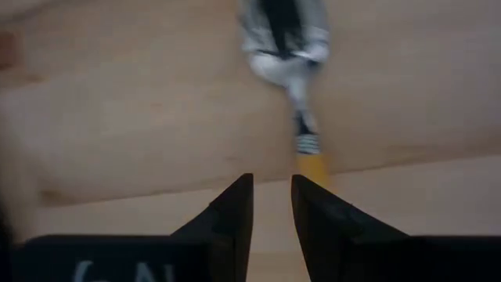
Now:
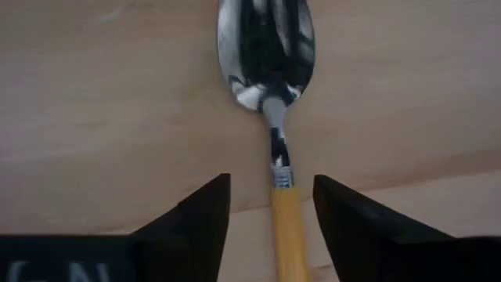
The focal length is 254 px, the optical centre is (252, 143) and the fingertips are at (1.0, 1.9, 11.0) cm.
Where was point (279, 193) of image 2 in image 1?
[305, 159]
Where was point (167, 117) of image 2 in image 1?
[210, 94]
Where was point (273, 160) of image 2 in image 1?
[296, 130]
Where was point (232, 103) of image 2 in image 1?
[260, 79]
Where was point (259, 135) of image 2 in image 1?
[284, 107]
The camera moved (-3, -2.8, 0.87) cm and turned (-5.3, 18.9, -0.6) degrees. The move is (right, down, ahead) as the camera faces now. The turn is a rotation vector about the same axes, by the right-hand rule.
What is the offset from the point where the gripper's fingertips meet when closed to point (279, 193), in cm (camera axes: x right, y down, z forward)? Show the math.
Same point in image 1: (305, 159)
Lens distortion: small
Without the rotation = (305, 159) rotated by (5.3, -18.9, 0.6) degrees = (220, 135)
Disparity in x = 220 − 279 = -59 px
Pixels from centre = 220 − 252 = -32 px
Depth = (focal length × move right − pixels from centre × move ahead) ÷ disparity = (254 × (-3) − (-32) × 0.87) ÷ (-59) = (-762 − (-27.84)) ÷ (-59) = -734.16 ÷ (-59) = 12.4 cm
Right of the camera = (x − centre x) × depth ÷ focal length = (279 − 252) × 12.4 ÷ 254 = 1.3 cm
Down from the camera = (y − centre y) × depth ÷ focal length = (193 − 143) × 12.4 ÷ 254 = 2.4 cm
Offset = (right, down, depth) − fingertips = (1.3, 2.4, 12.4) − (1.0, 1.9, 11.0) = (0.3, 0.5, 1.4) cm
Between the fingers? maybe
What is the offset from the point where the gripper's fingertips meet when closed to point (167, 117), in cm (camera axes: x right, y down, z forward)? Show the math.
Same point in image 1: (210, 94)
Lens distortion: small
Without the rotation = (210, 94) rotated by (5.3, -18.9, 0.6) degrees = (114, 60)
Disparity in y = 60 − 117 = -57 px
Pixels from centre = 60 − 143 = -83 px
Depth = (focal length × move down − pixels from centre × move ahead) ÷ disparity = (254 × (-2.8) − (-83) × 0.87) ÷ (-57) = (-711.2 − (-72.21)) ÷ (-57) = -638.99 ÷ (-57) = 11.2 cm
Right of the camera = (x − centre x) × depth ÷ focal length = (167 − 252) × 11.2 ÷ 254 = -3.7 cm
Down from the camera = (y − centre y) × depth ÷ focal length = (117 − 143) × 11.2 ÷ 254 = -1.1 cm
Offset = (right, down, depth) − fingertips = (-3.7, -1.1, 11.2) − (1.0, 1.9, 11.0) = (-4.7, -3.0, 0.2) cm
Between the fingers? no
